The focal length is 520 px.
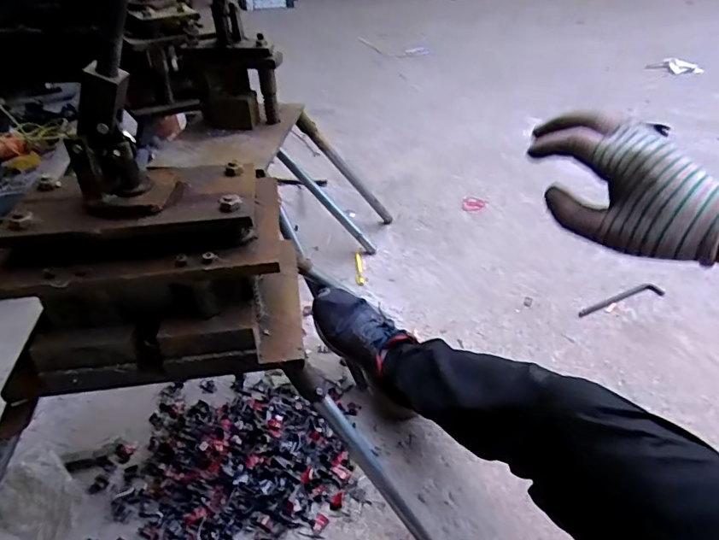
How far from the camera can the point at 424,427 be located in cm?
92.8

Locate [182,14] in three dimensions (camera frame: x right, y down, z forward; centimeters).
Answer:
(-36.4, -52.4, 106.6)

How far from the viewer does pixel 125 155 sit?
1.932ft

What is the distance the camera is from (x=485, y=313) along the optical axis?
1.157 m

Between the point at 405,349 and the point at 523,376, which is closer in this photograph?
the point at 523,376

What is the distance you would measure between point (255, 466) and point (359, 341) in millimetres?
262

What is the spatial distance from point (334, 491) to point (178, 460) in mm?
264

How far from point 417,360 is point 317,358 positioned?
31.3cm

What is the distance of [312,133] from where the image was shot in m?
1.178

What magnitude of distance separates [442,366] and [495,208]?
2.900 feet

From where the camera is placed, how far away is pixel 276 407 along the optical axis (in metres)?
0.946

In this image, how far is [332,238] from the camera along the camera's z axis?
56.68 inches

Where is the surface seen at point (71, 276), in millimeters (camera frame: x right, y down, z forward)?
(-318, 7, 574)

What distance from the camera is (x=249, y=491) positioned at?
31.78 inches

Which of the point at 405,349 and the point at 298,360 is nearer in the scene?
the point at 298,360

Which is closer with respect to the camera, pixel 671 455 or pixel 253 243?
pixel 671 455

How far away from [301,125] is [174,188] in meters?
0.585

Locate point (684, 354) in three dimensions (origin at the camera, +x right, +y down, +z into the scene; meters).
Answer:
(0.655, 0.169, 1.046)

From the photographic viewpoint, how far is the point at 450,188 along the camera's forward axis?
63.84 inches

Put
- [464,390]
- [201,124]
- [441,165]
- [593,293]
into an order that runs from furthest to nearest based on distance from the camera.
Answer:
[441,165] > [593,293] > [201,124] > [464,390]

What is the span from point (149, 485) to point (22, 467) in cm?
21.2

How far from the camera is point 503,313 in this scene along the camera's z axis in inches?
45.52

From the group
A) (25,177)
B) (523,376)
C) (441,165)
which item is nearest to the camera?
(523,376)
